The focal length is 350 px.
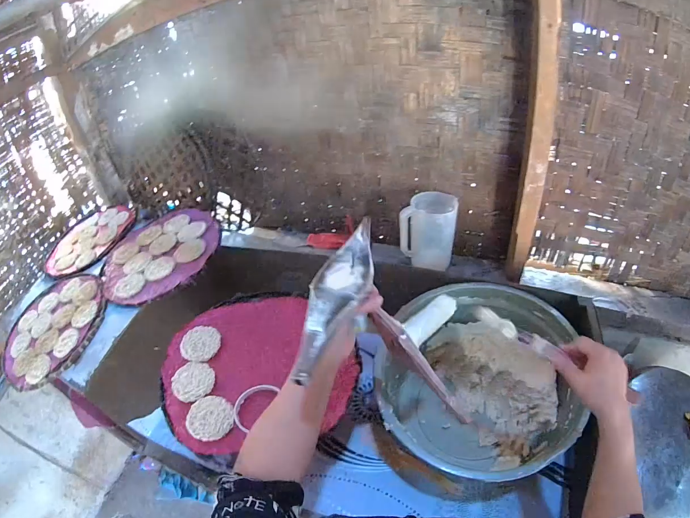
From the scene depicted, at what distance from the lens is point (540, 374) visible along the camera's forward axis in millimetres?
588

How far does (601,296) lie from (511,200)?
1.174 feet

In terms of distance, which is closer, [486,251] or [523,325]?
[523,325]

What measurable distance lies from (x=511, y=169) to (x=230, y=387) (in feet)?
2.35

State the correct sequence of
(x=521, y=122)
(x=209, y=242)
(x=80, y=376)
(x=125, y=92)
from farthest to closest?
(x=125, y=92)
(x=209, y=242)
(x=521, y=122)
(x=80, y=376)

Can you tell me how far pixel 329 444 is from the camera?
637mm

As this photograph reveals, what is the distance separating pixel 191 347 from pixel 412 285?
0.55 metres

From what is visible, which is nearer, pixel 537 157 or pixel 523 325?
pixel 537 157

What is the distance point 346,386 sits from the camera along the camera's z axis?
49.5cm

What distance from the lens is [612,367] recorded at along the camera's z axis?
303 mm

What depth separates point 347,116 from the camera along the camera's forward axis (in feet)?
2.46

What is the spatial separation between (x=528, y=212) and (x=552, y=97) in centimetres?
25.2

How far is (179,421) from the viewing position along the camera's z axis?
0.47 m

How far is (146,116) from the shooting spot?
945 millimetres

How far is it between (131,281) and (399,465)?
712 mm

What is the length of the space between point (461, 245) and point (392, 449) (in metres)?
0.53

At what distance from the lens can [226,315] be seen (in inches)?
25.82

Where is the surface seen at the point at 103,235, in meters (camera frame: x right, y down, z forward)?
(-0.763, -0.087, 0.917)

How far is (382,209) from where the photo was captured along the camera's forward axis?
913 millimetres

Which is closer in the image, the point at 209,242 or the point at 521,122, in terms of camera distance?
the point at 521,122

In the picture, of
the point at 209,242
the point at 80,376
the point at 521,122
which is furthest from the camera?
the point at 209,242

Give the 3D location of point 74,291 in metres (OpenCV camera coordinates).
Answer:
(-0.708, 0.074, 0.710)

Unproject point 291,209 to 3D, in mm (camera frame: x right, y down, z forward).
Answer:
(-155, -145, 1016)
